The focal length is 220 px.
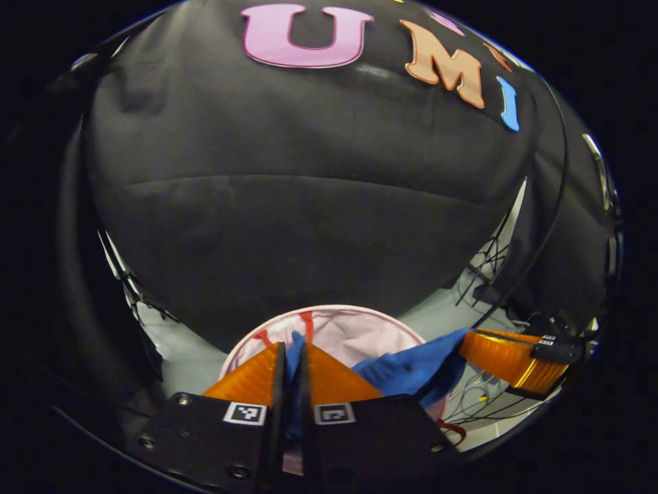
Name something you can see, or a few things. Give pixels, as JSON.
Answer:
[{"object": "blue garment", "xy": [413, 368]}, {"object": "round pale pink laundry hamper", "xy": [351, 329]}]

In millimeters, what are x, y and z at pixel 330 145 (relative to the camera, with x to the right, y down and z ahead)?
(9, -245, 422)

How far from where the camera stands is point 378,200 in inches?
20.55

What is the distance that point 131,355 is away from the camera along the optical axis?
37.4cm

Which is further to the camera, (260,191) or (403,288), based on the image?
(403,288)

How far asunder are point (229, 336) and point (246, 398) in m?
0.71

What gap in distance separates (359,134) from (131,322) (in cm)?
85.0

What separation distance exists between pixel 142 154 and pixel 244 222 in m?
0.30

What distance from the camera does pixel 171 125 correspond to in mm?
287

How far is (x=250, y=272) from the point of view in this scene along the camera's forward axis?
53.2 cm

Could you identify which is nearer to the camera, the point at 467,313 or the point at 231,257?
the point at 231,257

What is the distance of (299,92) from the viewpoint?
0.34 meters

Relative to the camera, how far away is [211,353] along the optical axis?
719 mm

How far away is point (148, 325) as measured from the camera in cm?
72.2

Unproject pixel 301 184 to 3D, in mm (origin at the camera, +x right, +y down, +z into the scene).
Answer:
(-57, -154, 454)

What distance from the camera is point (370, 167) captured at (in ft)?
1.55

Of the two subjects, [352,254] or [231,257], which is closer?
[231,257]

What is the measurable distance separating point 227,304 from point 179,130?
1.739ft
